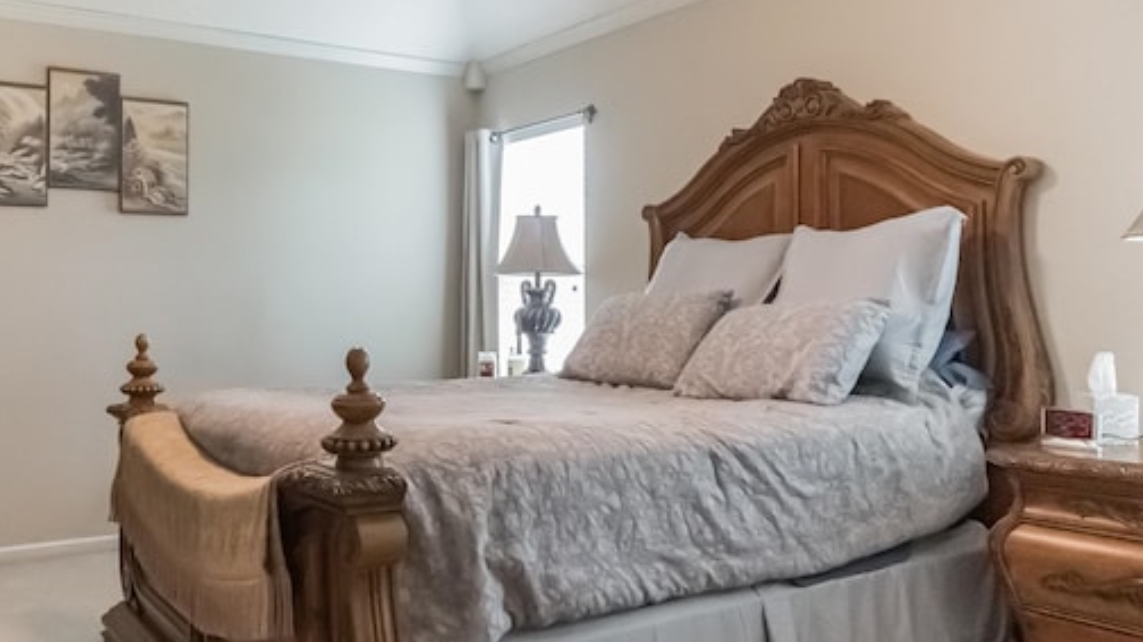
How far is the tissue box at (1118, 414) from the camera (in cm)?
266.0
